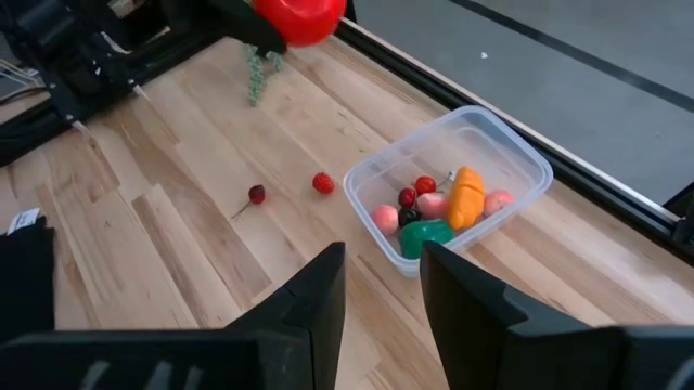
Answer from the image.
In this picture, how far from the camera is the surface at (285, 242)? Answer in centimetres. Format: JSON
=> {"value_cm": 41.5}
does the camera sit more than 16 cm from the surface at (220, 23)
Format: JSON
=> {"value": true}
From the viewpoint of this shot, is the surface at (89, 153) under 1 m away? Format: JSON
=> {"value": true}
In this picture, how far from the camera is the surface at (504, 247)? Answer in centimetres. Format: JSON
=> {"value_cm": 37.6}
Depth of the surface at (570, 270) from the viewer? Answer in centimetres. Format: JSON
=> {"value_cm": 35.5}
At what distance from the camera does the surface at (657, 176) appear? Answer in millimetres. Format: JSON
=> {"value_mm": 1395}
